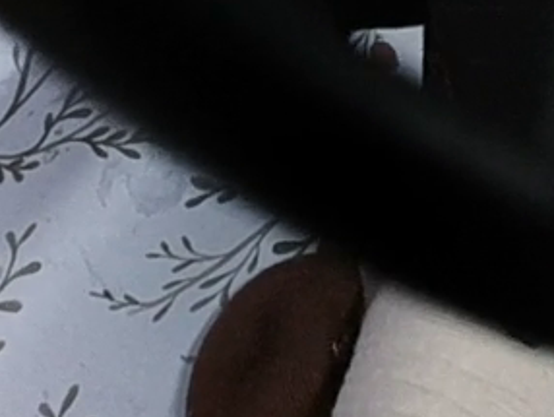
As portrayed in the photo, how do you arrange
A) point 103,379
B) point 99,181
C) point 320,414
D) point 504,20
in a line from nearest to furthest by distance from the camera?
point 504,20 < point 320,414 < point 103,379 < point 99,181

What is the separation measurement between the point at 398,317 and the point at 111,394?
2.75 inches

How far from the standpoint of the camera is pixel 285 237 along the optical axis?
0.158 m

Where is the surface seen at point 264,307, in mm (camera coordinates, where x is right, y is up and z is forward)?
(-3, -21, 138)

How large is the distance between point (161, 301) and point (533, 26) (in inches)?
4.37

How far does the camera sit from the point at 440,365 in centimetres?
10.2

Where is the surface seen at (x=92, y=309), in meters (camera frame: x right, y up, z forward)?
(-0.044, -0.024, 0.153)

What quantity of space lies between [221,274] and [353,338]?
3.9cm

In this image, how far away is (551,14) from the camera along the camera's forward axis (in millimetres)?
63

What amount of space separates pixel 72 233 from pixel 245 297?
50 millimetres

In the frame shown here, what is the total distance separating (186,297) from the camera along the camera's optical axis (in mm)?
153

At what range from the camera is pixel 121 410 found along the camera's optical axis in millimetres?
143

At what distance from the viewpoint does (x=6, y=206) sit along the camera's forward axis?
16.6 centimetres

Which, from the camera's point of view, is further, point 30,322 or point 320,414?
point 30,322

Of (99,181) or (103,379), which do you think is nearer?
(103,379)

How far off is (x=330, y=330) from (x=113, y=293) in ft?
0.179

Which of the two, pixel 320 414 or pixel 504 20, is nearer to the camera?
pixel 504 20

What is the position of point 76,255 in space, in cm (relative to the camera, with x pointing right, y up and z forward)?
(-5.0, -1.2, 15.9)

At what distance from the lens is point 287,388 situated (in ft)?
0.418

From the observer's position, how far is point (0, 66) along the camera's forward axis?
187 mm

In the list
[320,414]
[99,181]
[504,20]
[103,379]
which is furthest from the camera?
[99,181]

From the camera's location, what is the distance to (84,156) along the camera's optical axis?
17.1cm

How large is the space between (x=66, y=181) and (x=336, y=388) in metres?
0.089
